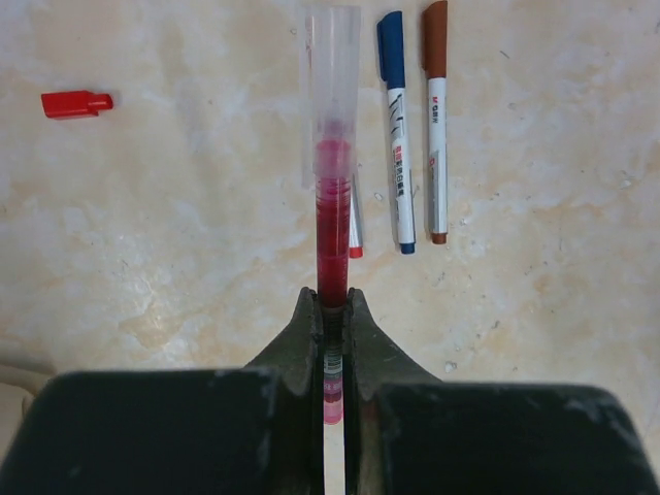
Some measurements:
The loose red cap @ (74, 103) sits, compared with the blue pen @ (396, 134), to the left in the photo.
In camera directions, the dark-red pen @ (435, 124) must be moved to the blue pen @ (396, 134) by 2.3 cm to the left, 0.6 cm down and 0.0 cm back.
